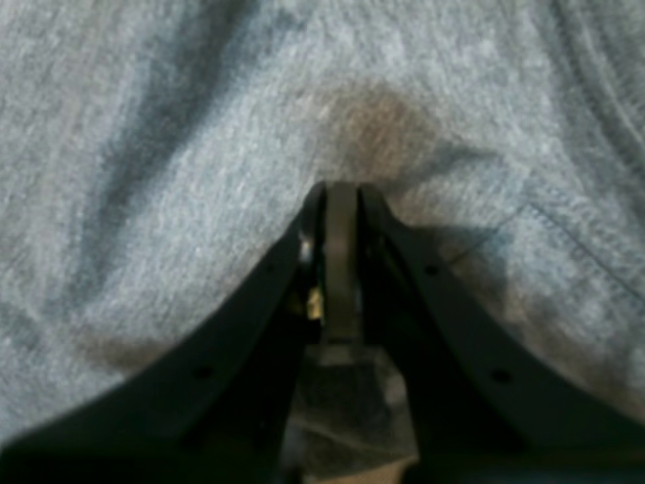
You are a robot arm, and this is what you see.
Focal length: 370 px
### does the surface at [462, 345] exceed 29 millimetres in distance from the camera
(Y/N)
Y.

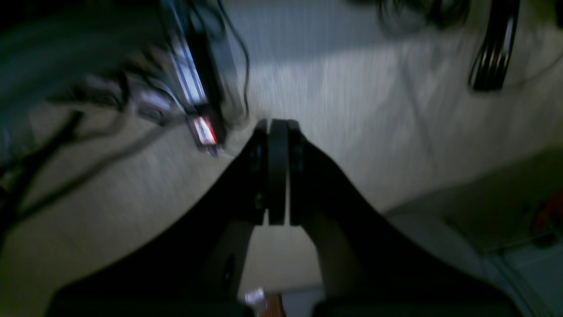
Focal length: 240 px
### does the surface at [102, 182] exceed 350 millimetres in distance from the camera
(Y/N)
N.

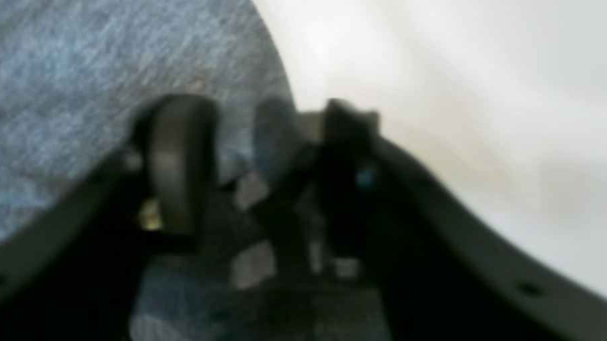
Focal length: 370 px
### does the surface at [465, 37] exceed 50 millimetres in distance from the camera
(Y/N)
Y.

